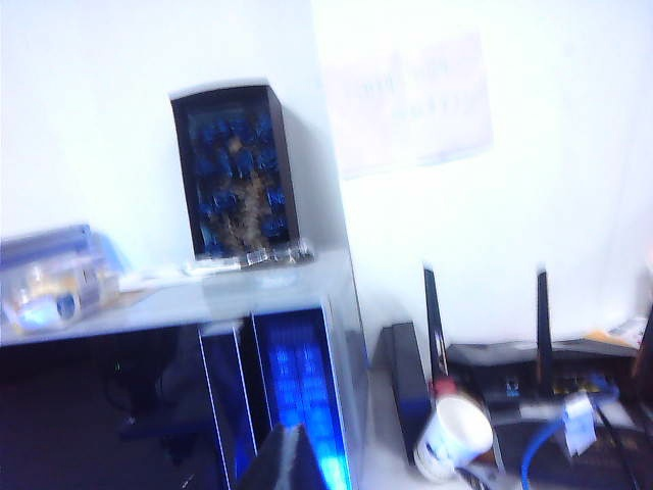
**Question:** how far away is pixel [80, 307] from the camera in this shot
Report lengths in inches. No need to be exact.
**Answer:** 22 in, roughly.

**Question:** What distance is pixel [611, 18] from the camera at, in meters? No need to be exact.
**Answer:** It's 0.85 m away.

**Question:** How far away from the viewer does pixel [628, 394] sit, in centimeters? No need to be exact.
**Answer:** The camera is 63 cm from pixel [628, 394].

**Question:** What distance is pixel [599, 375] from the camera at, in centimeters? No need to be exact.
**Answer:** 66 cm from the camera.

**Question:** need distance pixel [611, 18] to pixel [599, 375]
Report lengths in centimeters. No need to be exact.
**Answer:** It's about 64 cm.

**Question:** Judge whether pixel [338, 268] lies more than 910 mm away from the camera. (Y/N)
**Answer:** N

